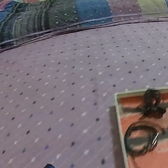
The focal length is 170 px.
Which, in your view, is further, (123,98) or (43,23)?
(43,23)

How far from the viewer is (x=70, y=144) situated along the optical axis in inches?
12.61

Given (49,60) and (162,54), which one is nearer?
(162,54)

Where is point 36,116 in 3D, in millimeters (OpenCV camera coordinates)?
(-118, 74, 410)

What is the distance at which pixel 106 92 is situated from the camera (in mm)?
424

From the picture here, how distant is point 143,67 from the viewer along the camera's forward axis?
0.483 metres

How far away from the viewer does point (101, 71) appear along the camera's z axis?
50.9 cm

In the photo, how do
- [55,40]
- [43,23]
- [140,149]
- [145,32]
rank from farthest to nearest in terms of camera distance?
[43,23] → [55,40] → [145,32] → [140,149]

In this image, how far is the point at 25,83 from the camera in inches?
21.56

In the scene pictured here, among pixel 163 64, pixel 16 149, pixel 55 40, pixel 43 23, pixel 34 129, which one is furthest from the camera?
pixel 43 23

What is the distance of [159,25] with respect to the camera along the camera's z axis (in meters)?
0.794

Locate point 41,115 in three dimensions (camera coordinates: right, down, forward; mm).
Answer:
(-105, 72, 410)

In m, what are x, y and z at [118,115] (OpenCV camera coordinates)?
(0.063, 0.057, 0.307)

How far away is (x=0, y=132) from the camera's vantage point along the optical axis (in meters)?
0.390

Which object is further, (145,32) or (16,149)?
(145,32)

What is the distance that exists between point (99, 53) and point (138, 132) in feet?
1.219

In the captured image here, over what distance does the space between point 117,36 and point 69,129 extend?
1.678ft

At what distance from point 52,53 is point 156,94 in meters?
0.496

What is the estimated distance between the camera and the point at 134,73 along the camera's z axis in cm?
46.7

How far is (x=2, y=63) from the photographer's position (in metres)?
0.767

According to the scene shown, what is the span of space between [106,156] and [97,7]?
80.5cm

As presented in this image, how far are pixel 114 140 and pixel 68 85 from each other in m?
0.234

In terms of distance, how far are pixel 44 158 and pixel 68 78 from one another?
0.869 feet
